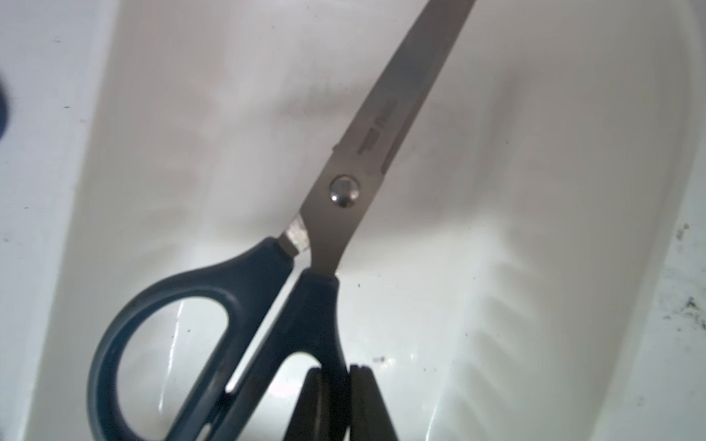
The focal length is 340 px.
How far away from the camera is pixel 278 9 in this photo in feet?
0.46

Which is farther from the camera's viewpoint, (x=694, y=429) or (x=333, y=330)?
(x=694, y=429)

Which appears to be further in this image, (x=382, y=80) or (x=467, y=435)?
(x=467, y=435)

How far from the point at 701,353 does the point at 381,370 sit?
0.16 m

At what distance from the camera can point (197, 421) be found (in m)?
0.09

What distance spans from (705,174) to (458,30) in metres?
0.16

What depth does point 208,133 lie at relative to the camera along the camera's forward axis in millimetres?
147

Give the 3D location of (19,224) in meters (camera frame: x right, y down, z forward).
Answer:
(-0.155, 0.002, 0.149)

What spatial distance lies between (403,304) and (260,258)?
0.324 ft

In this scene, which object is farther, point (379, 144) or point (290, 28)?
point (290, 28)

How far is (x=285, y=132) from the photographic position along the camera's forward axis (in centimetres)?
14.9

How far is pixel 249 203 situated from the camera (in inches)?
5.99

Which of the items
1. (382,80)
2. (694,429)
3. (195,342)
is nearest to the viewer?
(382,80)

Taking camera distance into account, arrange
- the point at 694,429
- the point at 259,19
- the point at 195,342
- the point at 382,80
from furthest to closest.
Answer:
the point at 694,429 > the point at 195,342 > the point at 259,19 > the point at 382,80

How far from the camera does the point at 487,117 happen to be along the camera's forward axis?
0.493 ft

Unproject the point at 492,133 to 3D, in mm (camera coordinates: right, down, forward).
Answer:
(60, -36, 151)

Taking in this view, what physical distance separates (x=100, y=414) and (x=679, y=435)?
0.828ft

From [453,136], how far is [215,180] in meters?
0.11

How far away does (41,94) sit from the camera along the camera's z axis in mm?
142

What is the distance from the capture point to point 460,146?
15.4 centimetres

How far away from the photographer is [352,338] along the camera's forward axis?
0.543 feet

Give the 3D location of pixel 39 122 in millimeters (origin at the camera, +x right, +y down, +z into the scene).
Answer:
(-143, -42, 143)
